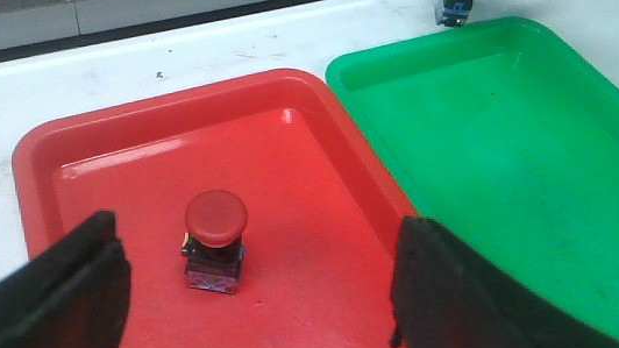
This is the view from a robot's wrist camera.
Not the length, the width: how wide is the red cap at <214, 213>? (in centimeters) 3.7 cm
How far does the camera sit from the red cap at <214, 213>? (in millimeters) 348 mm
